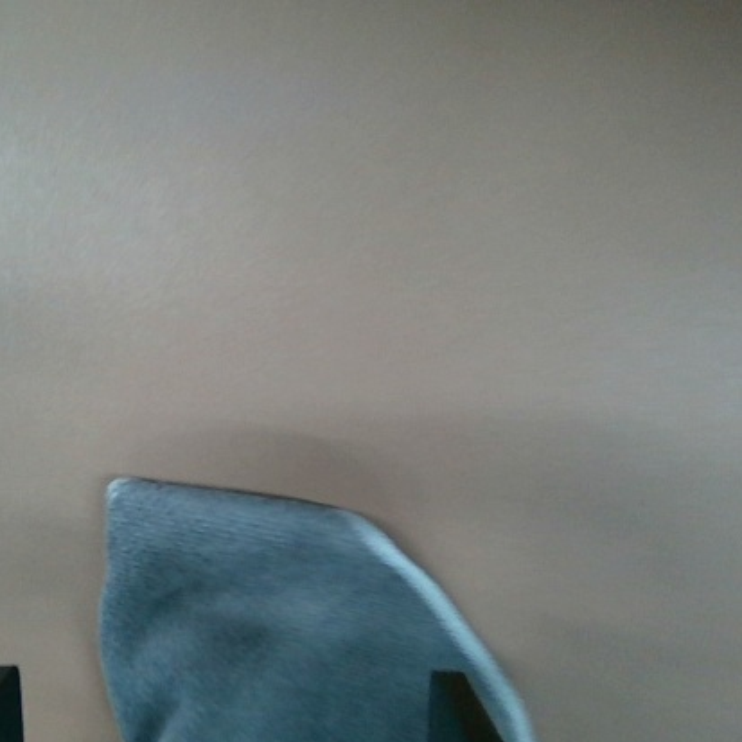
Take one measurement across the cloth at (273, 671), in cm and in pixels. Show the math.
Physical size ≈ 12.9 cm
Opposite edges: (105, 671), (500, 671)
Size in pixels = 500 − 105 = 395 px
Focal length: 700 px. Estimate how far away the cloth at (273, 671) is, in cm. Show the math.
Depth = focal length × physical size / size in pixels = 700 × 12.9 / 395 = 22.9 cm
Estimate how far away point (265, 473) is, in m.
0.22
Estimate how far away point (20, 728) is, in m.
0.15
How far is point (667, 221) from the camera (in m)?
0.20
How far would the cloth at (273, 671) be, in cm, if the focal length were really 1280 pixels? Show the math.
Depth = focal length × physical size / size in pixels = 1280 × 12.9 / 395 = 41.8 cm
